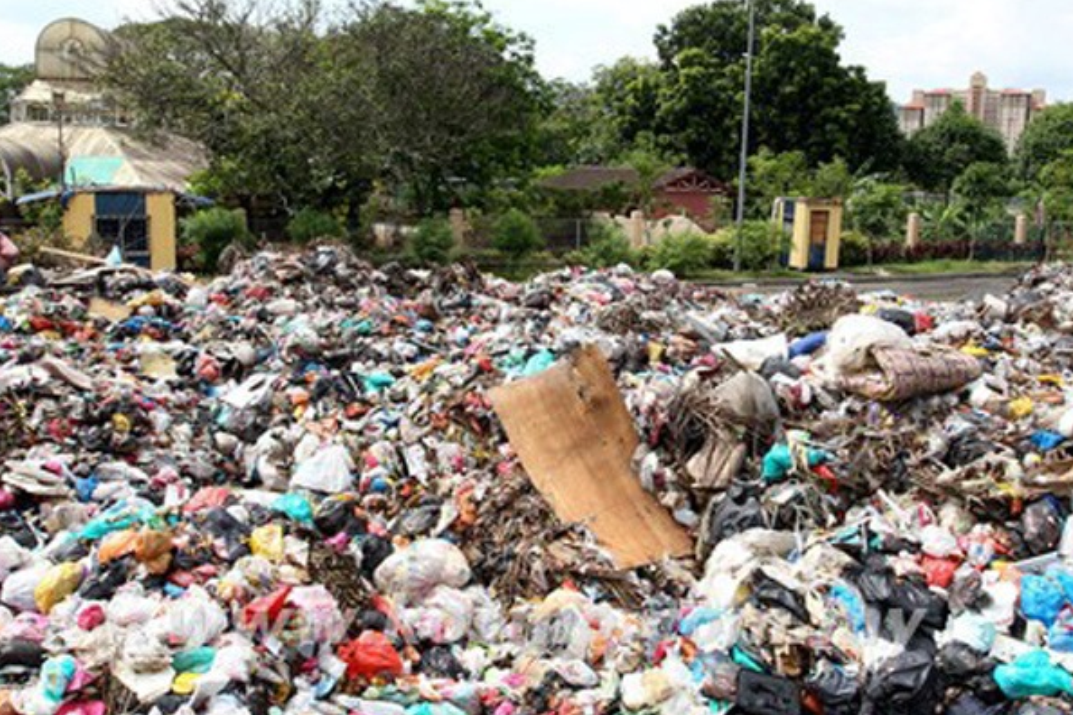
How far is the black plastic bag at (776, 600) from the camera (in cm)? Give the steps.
Edge pixels: (749, 581), (809, 616)
Physical size ≈ 30.3 cm
Apparent size = sqrt((809 - 749)^2 + (616 - 581)^2) = 69 px
Focal length ≈ 1000 px
Distance from the camera = focal length * physical size / apparent size = 1000 * 30.3 / 69 = 439.1 cm
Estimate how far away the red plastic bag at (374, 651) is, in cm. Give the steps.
Edge pixels: (338, 654), (401, 655)
Physical size ≈ 26.1 cm
Apparent size = sqrt((401 - 338)^2 + (655 - 654)^2) = 63 px
Distance from the camera = focal length * physical size / apparent size = 1000 * 26.1 / 63 = 414.3 cm
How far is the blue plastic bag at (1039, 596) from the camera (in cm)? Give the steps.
Edge pixels: (1043, 574), (1043, 624)
Physical size ≈ 20.6 cm
Apparent size = 624 - 574 = 50 px
Distance from the camera = focal length * physical size / apparent size = 1000 * 20.6 / 50 = 412.0 cm
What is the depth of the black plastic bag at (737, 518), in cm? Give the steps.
Edge pixels: (706, 523), (762, 503)
Physical size ≈ 31.2 cm
Apparent size = sqrt((762 - 706)^2 + (523 - 503)^2) = 59 px
Distance from the camera = focal length * physical size / apparent size = 1000 * 31.2 / 59 = 528.8 cm
